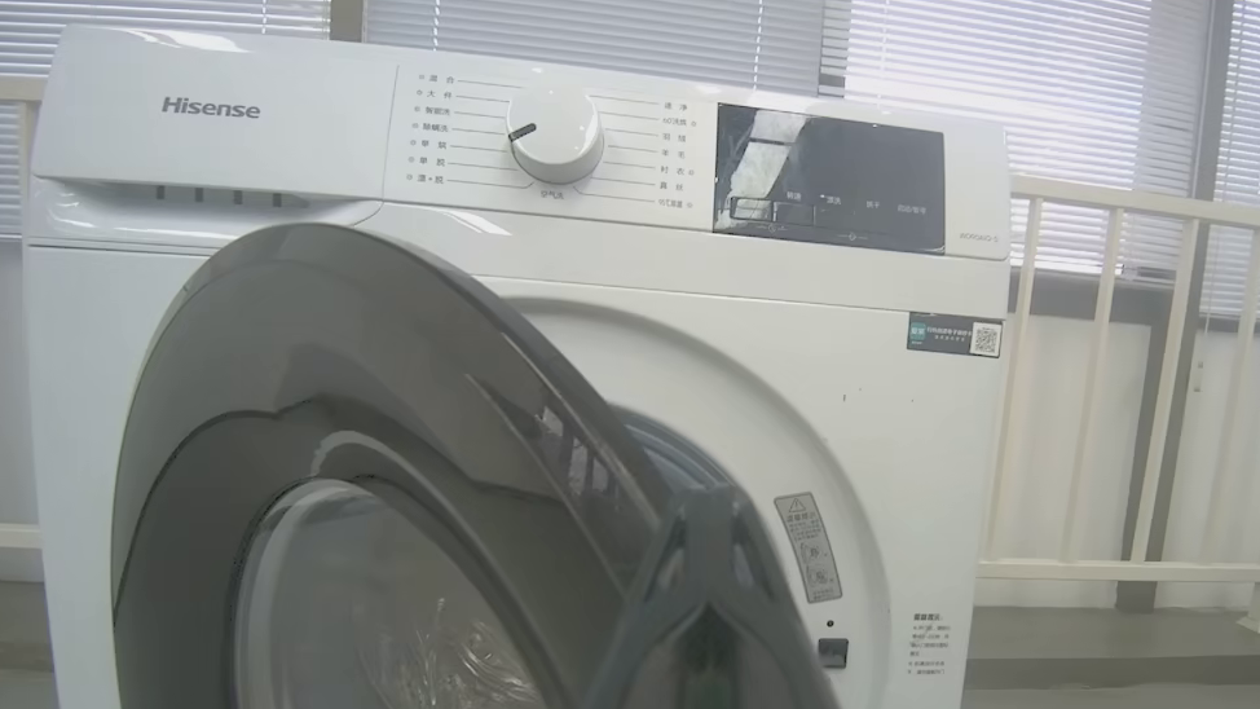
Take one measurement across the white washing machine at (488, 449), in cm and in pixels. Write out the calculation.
True size ≈ 54.2 cm
Edge pixels: (36, 449), (994, 449)
Size in pixels = 994 - 36 = 958 px
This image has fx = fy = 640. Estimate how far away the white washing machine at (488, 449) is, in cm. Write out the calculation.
Depth = focal length × true size / size in pixels = 640 × 54.2 / 958 = 36.2 cm
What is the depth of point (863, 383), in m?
0.39
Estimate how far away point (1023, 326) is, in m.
1.19
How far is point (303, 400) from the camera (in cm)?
19.1
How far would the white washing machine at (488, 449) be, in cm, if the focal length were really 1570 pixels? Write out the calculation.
Depth = focal length × true size / size in pixels = 1570 × 54.2 / 958 = 88.8 cm
